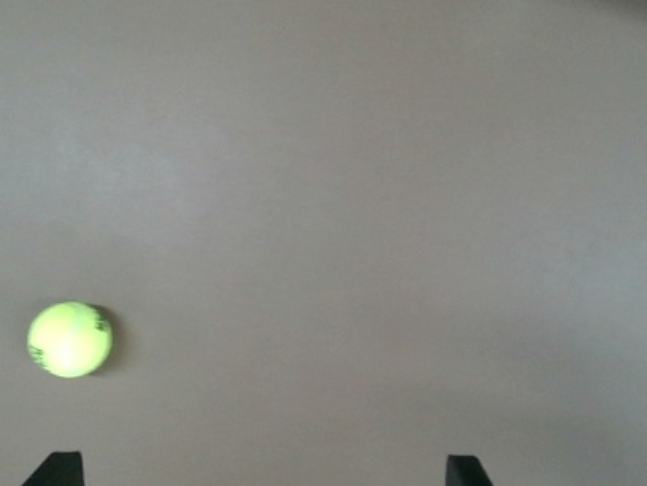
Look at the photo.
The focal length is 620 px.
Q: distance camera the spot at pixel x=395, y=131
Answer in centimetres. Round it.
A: 59 centimetres.
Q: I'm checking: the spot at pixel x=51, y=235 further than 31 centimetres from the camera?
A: Yes.
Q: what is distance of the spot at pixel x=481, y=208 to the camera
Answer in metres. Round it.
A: 0.59 metres.
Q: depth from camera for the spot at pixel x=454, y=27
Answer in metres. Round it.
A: 0.59 metres.
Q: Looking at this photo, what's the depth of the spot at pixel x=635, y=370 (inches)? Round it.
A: 23 inches.
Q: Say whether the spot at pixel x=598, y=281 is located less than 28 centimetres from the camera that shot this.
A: No.
